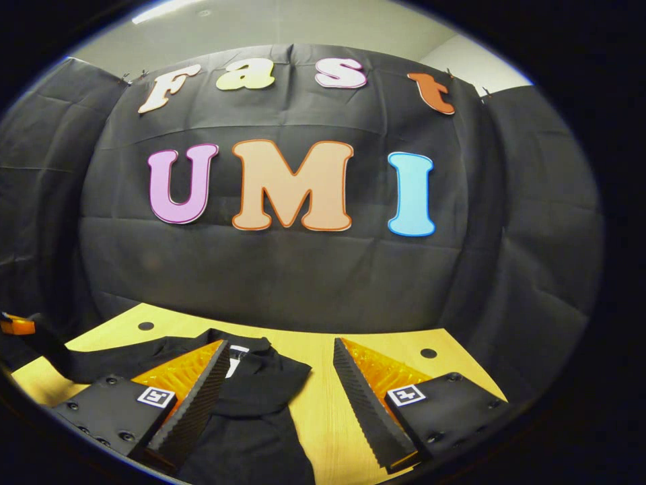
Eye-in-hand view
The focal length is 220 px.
Operator: Where in the image do you see a sleeve, and how far from the camera (in inches)?
Robot: x=122, y=364, 10.2 inches
Operator: depth of the spot at pixel x=266, y=173
Use inches. Number only.
Robot: 23.5
